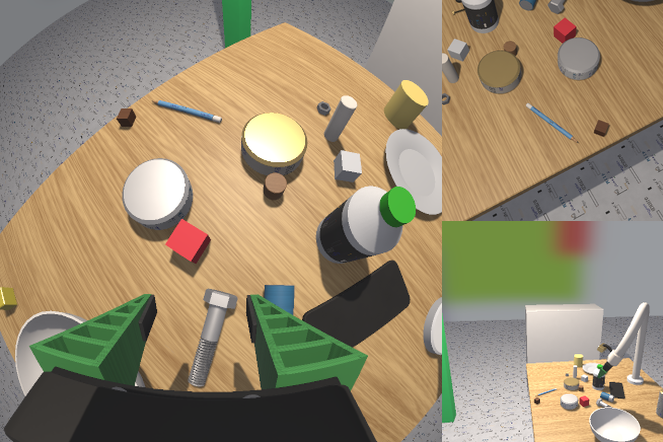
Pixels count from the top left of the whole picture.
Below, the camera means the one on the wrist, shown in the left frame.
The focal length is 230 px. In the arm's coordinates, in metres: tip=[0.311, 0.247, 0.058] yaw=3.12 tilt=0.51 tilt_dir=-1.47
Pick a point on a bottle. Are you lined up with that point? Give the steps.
Bottle: pixel (365, 224)
Going straight down, the gripper lands at: (219, 293)
Gap right in the picture ≈ 0.127 m
Gap up in the picture ≈ 0.050 m
Picture right, in the arm's axes = (cos(yaw), sin(yaw)) = (cos(3.12), sin(3.12)) = (-1.000, 0.022)
Picture up, in the arm's axes = (-sin(yaw), cos(yaw)) = (-0.022, -1.000)
Move = gap right · picture right + gap up · picture up = 0.127 · (-1.000, 0.022) + 0.050 · (-0.022, -1.000) = (-0.128, -0.047) m
Target = tip + move = (0.311, 0.247) + (-0.128, -0.047) = (0.183, 0.200) m
Length of the move = √((-0.128)² + (-0.047)²) = 0.136 m
Lined up (within 0.02 m)? 0.136 ≥ 0.02, so no
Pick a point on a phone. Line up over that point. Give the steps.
Phone: pixel (362, 306)
Going straight down, the gripper lands at: (219, 293)
Gap right in the picture ≈ 0.171 m
Gap up in the picture ≈ -0.032 m
Picture right, in the arm's axes = (cos(yaw), sin(yaw)) = (cos(3.12), sin(3.12)) = (-1.000, 0.022)
Picture up, in the arm's axes = (-sin(yaw), cos(yaw)) = (-0.022, -1.000)
Move = gap right · picture right + gap up · picture up = 0.171 · (-1.000, 0.022) + (-0.032) · (-0.022, -1.000) = (-0.170, 0.036) m
Target = tip + move = (0.311, 0.247) + (-0.170, 0.036) = (0.141, 0.283) m
Length of the move = √((-0.170)² + 0.036²) = 0.174 m
Lined up already (within 0.02 m)? 0.174 ≥ 0.02, so no
